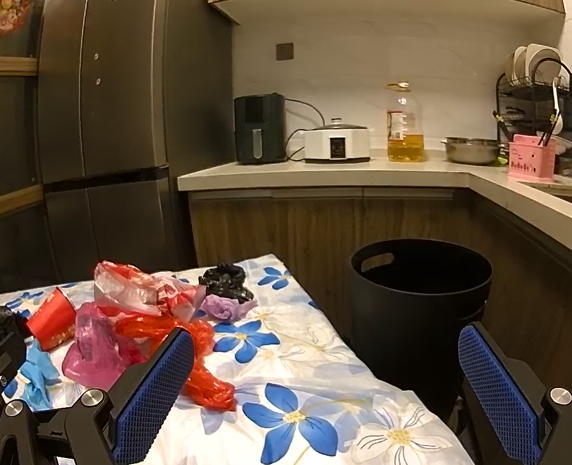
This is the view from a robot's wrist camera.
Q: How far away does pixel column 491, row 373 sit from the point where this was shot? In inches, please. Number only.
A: 3.1
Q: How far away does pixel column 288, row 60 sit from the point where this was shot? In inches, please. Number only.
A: 56.8
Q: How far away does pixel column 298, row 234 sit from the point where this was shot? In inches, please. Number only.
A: 42.8
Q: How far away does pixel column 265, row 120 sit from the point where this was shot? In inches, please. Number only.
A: 52.2
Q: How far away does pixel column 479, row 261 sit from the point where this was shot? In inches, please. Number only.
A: 18.4
